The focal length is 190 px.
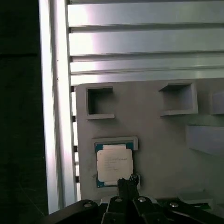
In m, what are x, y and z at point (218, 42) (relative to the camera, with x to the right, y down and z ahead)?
(0.149, -0.097, 0.255)

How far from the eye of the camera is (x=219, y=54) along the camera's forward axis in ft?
0.837

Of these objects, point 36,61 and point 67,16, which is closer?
point 67,16

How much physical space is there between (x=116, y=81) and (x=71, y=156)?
0.116m

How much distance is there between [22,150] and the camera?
1053 millimetres

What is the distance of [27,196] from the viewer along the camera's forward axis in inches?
40.81

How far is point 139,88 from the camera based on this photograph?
0.243 meters

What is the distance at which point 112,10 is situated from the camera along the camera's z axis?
0.254 metres

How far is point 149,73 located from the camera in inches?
9.89

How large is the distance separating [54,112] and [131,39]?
0.470 ft

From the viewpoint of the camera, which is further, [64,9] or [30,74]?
[30,74]

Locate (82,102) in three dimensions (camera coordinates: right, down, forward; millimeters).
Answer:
(-38, -12, 242)

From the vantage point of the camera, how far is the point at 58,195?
0.792ft

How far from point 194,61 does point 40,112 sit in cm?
97.0

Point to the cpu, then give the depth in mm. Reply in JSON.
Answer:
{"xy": [114, 164], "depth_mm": 223}

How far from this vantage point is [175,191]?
0.783 ft

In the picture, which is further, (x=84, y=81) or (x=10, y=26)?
(x=10, y=26)

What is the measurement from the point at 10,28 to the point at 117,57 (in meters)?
1.117
